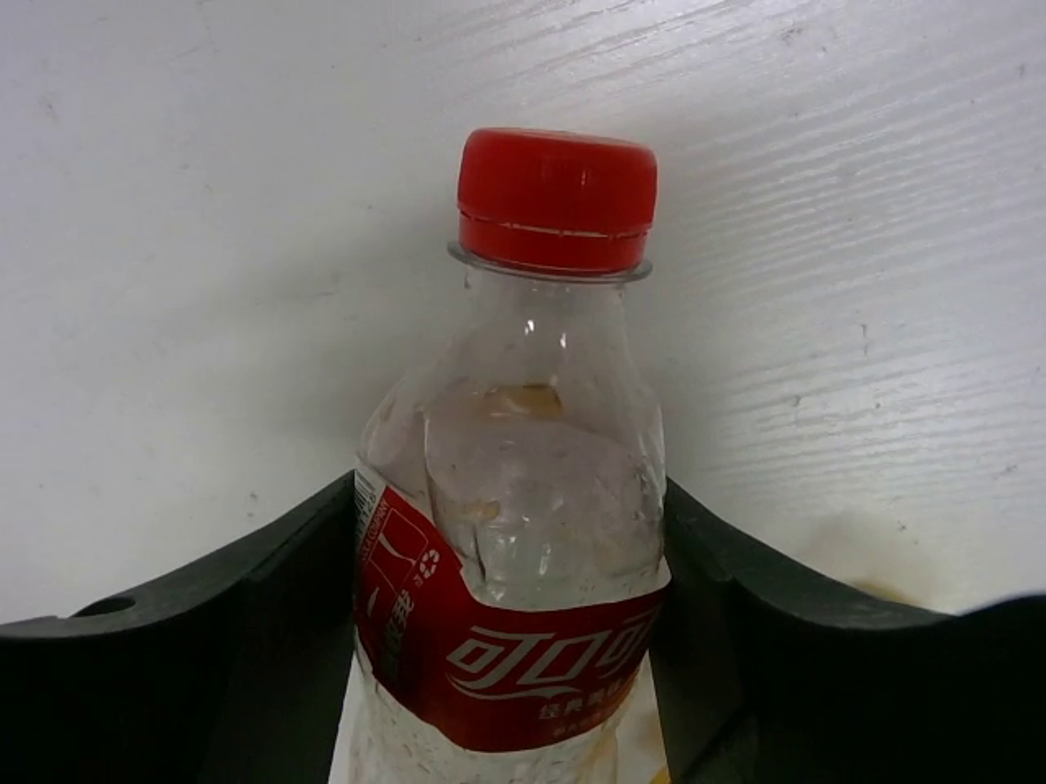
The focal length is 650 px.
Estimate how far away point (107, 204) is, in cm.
14.6
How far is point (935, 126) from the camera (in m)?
0.115
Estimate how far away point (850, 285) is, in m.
0.128
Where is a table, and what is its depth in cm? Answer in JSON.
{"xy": [849, 245], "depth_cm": 12.5}
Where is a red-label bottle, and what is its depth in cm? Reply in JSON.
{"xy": [515, 409], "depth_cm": 10.2}
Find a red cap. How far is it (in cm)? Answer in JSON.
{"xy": [556, 196], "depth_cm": 9.3}
